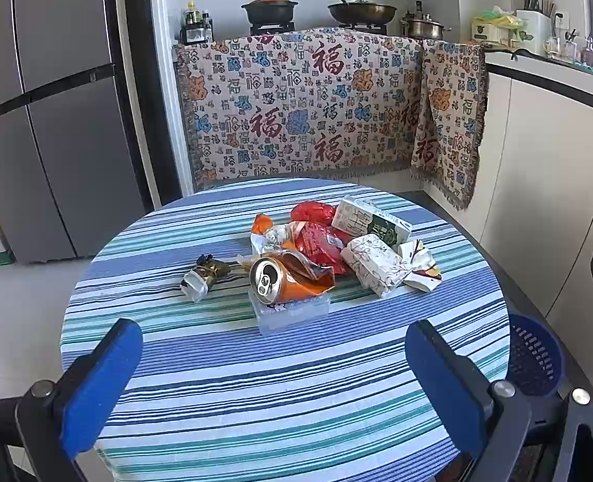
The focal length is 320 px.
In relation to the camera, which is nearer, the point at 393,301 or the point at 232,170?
the point at 393,301

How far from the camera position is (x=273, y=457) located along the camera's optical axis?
0.232m

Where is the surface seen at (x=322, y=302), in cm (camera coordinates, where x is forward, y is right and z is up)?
(35.2, 3.0, -7.0)

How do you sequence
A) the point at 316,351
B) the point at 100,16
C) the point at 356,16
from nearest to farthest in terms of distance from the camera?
the point at 316,351 < the point at 100,16 < the point at 356,16

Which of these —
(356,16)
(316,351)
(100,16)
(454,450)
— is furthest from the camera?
(356,16)

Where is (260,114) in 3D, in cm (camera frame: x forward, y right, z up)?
(104.2, -12.1, 44.3)

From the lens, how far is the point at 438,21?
1138mm

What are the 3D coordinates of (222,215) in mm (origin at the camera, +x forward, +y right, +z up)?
(564, -133, 46)

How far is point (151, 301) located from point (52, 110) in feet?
3.154

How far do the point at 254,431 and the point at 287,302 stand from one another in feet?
0.469

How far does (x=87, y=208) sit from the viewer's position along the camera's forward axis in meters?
1.043

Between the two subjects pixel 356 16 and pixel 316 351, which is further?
pixel 356 16

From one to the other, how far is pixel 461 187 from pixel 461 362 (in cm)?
114.4

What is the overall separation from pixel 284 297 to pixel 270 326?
44mm

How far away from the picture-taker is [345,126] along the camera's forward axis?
1127 millimetres

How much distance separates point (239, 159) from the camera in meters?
1.120

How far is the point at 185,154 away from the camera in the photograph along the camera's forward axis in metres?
1.047

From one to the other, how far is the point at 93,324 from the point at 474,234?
1.180m

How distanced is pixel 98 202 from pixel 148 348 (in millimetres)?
969

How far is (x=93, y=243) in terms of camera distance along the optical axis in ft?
3.718

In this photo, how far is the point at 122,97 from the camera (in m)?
0.862

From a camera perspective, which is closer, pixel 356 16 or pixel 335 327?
pixel 335 327

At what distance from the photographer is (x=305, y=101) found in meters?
1.044
